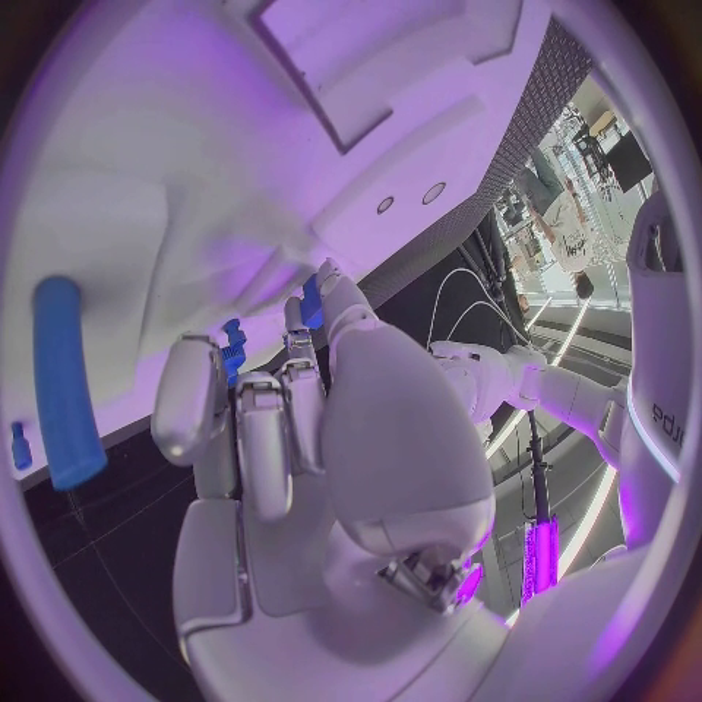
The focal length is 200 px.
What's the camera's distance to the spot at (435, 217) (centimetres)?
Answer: The depth is 18.9 centimetres.
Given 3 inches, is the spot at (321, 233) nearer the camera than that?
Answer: No
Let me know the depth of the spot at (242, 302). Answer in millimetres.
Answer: The camera is 120 millimetres from the spot at (242, 302).
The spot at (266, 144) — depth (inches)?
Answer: The depth is 1.9 inches.
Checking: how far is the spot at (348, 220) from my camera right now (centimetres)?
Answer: Depth: 10.7 centimetres.
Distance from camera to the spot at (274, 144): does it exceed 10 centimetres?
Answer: No
